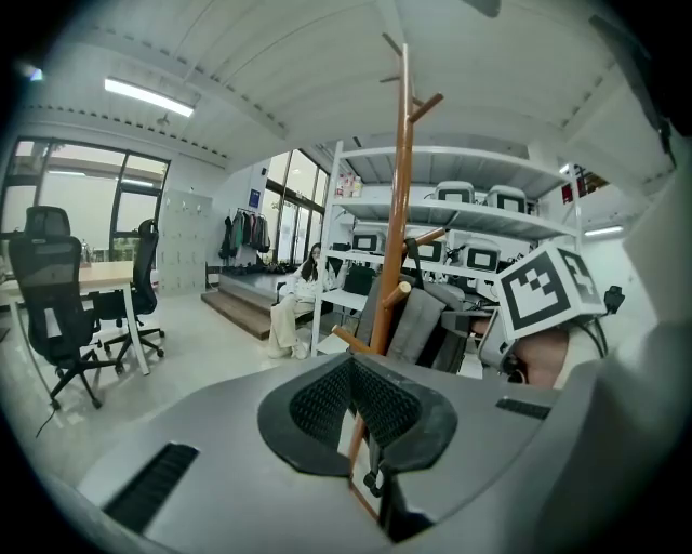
Let me check the distance from the spot at [425, 156] to the spot at [213, 332].
[A] 1.81 m [B] 0.82 m [C] 2.68 m [D] 1.22 m
Answer: C
Estimate how far from the lens the spot at [249, 256] is.
[A] 1.94 m [B] 0.97 m [C] 3.91 m
Answer: C
Please report the distance between the lens and the spot at [425, 156].
[A] 1.00 m [B] 0.52 m [C] 3.72 m [D] 1.93 m
Answer: A
How far is the spot at [213, 332] from me, looking through this camera?
[A] 0.80 m [B] 1.51 m [C] 2.86 m [D] 0.42 m
Answer: B
Judging by depth only, is the spot at [270, 265] nearer to the viewer than the spot at [216, 275]?
[A] Yes [B] No
Answer: B
